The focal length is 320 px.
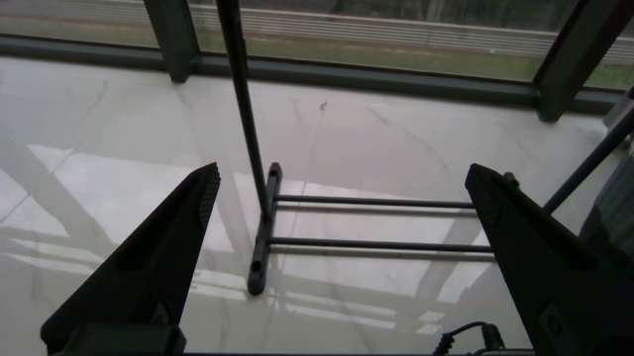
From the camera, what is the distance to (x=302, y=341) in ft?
2.290

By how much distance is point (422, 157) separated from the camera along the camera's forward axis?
1078 mm

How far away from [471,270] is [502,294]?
84 millimetres

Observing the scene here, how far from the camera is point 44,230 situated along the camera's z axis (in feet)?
2.908

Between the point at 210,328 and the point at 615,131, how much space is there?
913 mm

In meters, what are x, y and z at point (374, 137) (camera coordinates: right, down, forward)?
(0.221, -0.148, 1.141)

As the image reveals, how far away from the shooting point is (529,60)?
124.2 cm

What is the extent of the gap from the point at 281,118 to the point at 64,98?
885 mm

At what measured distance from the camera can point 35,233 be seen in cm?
88.0

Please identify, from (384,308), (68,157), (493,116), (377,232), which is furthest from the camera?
(493,116)

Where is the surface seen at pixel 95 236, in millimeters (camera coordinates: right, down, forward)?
(-587, 155, 871)

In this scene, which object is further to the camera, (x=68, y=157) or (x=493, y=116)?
(x=493, y=116)

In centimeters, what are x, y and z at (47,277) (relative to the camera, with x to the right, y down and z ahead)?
(-65.8, 24.3, 79.8)

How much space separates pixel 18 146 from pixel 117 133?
12.54 inches

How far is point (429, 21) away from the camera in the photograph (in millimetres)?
1198

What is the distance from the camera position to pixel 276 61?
1.381 m

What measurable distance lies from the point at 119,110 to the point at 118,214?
20.38 inches

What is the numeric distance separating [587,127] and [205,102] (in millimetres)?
1463

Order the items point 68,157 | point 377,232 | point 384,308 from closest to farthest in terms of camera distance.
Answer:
point 384,308
point 377,232
point 68,157

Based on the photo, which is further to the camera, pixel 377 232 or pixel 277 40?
pixel 277 40

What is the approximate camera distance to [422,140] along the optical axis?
113.1cm

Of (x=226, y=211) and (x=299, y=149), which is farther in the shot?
(x=299, y=149)

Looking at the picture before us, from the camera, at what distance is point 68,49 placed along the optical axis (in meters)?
1.436
